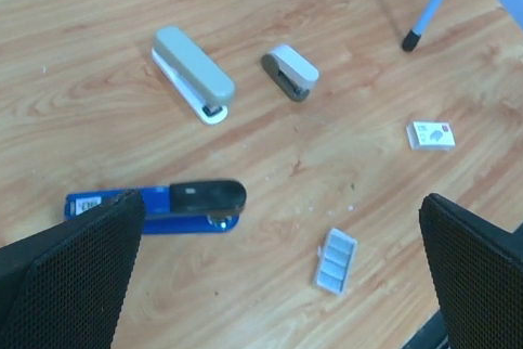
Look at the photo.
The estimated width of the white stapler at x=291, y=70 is 43 millimetres.
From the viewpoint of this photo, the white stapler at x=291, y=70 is 509 millimetres away.
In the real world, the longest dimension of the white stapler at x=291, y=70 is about 61 millimetres.
